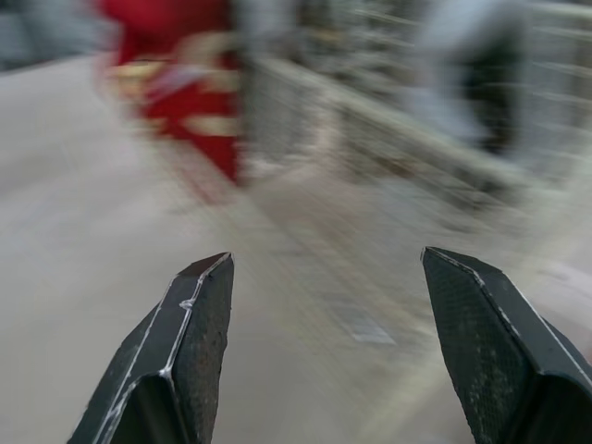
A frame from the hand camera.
(1) Depth to point (211, 396), please.
[1] 7.6 centimeters
[2] 14.9 centimeters
[3] 3.8 centimeters
Solution: [1]
(2) Report the depth value at point (342, 170).
[1] 20.3 centimeters
[2] 39.6 centimeters
[3] 10.5 centimeters
Solution: [2]
(3) At what distance from the camera does point (532, 392) appear?
[1] 9.9 centimeters
[2] 5.8 centimeters
Solution: [2]
(4) Is the separation between point (487, 266) and the camera under 12 centimeters?
[1] Yes
[2] No
Solution: [1]
